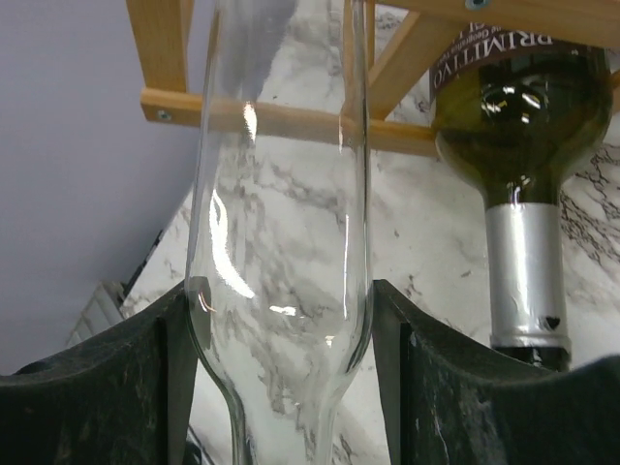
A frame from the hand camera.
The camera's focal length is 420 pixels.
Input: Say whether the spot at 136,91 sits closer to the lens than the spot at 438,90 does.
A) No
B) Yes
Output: A
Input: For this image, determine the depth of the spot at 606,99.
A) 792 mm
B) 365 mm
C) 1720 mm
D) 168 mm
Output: D
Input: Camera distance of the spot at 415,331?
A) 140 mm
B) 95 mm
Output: B
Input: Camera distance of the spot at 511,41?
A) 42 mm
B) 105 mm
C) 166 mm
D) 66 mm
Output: C
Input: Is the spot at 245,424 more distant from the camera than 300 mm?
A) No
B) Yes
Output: A
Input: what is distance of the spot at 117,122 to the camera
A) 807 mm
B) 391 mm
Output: B
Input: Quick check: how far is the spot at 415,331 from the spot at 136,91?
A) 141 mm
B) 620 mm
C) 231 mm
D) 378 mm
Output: D
